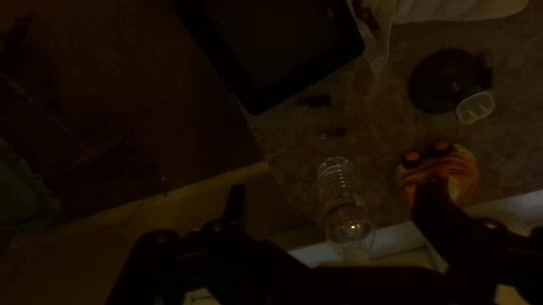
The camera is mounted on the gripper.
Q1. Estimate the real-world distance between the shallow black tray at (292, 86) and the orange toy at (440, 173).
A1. 25.0 cm

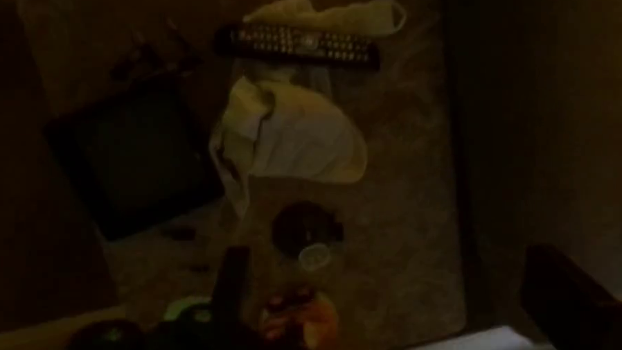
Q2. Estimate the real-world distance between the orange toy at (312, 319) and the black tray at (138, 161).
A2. 33.4 cm

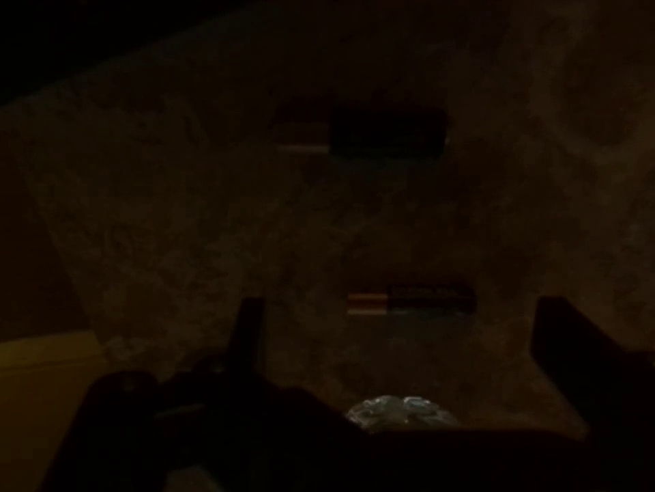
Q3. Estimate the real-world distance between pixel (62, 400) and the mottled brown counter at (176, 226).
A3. 64.2 cm

